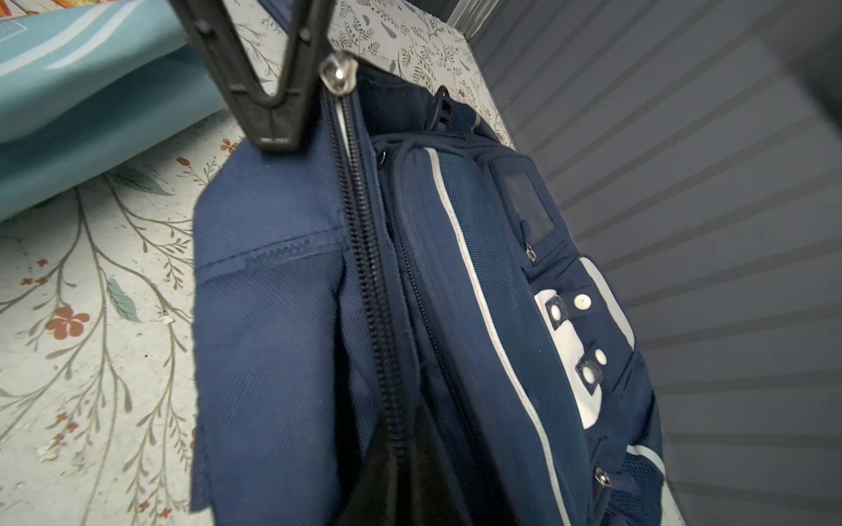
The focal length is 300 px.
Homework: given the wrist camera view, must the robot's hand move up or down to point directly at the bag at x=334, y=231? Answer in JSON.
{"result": "up"}
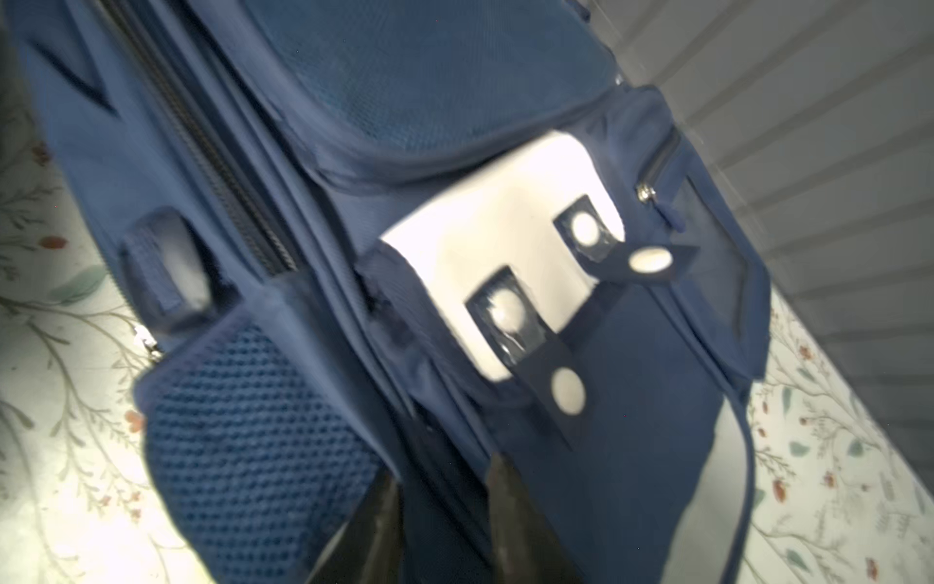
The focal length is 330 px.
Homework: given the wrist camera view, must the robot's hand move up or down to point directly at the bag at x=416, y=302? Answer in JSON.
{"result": "up"}
